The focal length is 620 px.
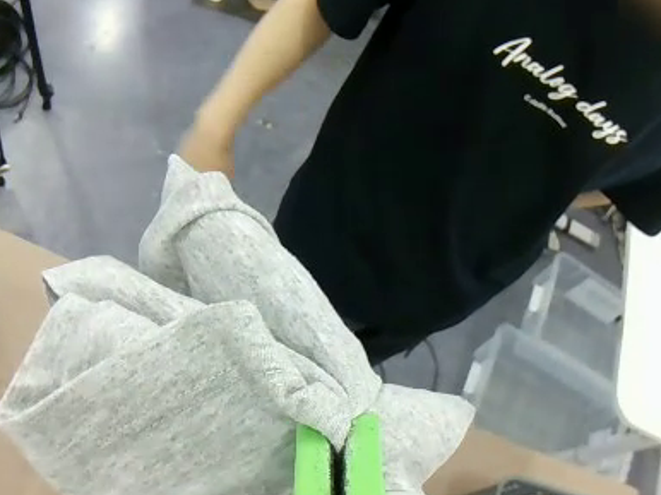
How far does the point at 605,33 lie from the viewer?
470mm

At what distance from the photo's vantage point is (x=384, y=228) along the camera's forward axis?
0.724 m

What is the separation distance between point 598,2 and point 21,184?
161.7cm

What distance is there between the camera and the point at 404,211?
0.694 m

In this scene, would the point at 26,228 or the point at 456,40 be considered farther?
the point at 26,228

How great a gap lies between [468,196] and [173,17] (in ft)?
5.844

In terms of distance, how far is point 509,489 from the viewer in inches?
25.44

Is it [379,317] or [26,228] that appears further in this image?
[26,228]

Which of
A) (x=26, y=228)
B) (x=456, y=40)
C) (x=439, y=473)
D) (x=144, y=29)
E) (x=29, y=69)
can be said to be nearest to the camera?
(x=456, y=40)

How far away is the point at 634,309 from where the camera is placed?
984 mm

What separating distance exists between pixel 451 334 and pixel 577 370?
0.412m

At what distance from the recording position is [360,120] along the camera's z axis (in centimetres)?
67.7

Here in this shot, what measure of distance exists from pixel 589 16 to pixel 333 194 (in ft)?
1.267

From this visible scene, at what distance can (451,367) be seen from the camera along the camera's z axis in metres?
1.821

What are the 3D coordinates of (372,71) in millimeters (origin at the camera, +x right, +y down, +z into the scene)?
(43, -188, 643)

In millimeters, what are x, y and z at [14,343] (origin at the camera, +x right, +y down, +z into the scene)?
(-366, 103, 649)

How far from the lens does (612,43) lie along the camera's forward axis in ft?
1.547

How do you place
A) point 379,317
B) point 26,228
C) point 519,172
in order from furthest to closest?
point 26,228 > point 379,317 > point 519,172

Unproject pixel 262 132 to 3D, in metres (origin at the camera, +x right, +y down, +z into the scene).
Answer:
(-0.218, -0.370, 1.974)

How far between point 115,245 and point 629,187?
1.383m

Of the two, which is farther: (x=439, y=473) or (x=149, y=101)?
(x=149, y=101)

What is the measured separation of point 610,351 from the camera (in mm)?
2033

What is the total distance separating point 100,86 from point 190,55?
0.333 metres
